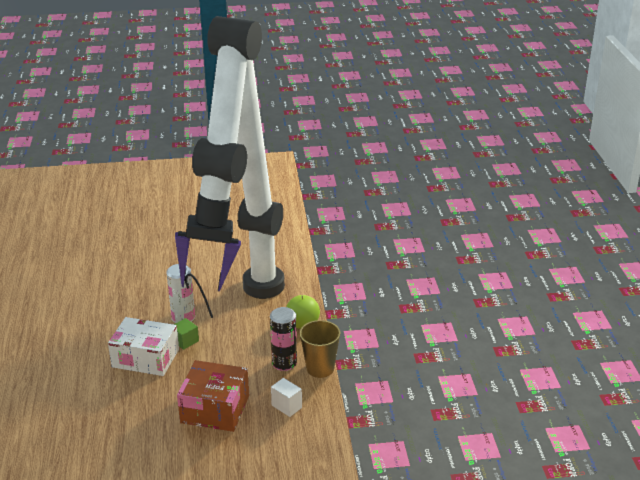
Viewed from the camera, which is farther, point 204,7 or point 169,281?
point 204,7

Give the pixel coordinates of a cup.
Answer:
(320, 347)

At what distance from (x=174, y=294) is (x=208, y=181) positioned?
0.383 meters

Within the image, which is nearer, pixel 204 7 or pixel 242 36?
pixel 242 36

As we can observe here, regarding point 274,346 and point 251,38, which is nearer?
point 251,38

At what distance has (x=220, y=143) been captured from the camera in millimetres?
1830

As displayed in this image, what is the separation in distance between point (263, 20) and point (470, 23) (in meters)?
1.291

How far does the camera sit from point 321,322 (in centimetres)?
203.7

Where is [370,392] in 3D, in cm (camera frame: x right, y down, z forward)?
(16.9, 51.0, 328.3)

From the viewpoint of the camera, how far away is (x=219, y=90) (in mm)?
1845

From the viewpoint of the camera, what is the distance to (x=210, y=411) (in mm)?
1885

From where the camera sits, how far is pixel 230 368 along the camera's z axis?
1.944 m

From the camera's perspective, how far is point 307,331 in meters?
2.033

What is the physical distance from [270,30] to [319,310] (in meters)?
4.130

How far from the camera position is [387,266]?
3.897 m

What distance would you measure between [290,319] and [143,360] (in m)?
0.322

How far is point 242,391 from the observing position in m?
1.928

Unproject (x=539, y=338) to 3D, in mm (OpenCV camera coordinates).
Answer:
(787, 353, 3514)
